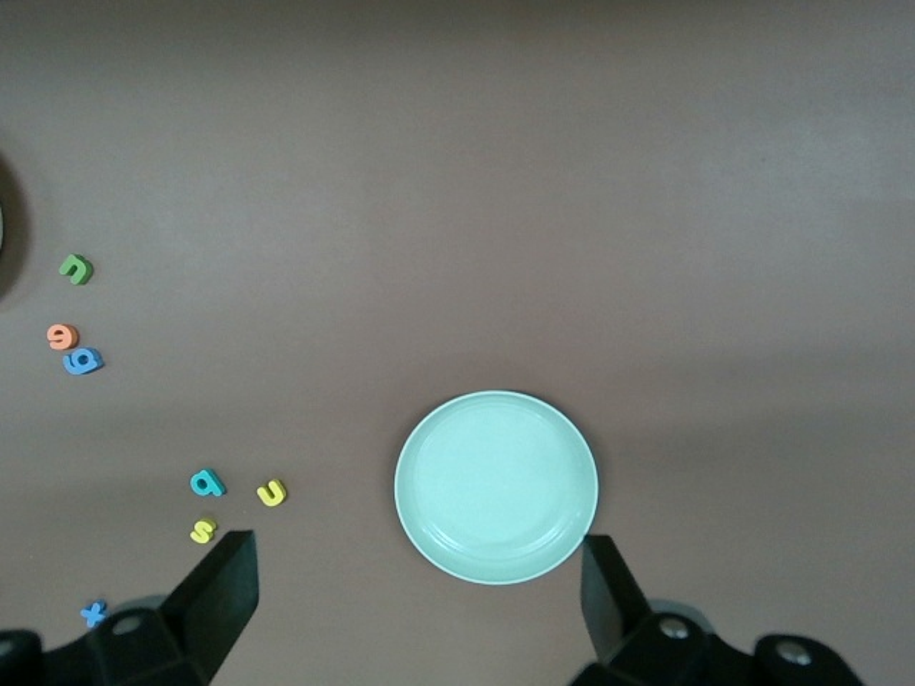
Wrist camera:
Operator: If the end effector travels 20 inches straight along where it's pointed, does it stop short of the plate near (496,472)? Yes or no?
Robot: no
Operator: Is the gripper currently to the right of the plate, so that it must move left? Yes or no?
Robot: no
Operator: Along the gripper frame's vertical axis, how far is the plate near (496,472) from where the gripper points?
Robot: down 4.5 inches
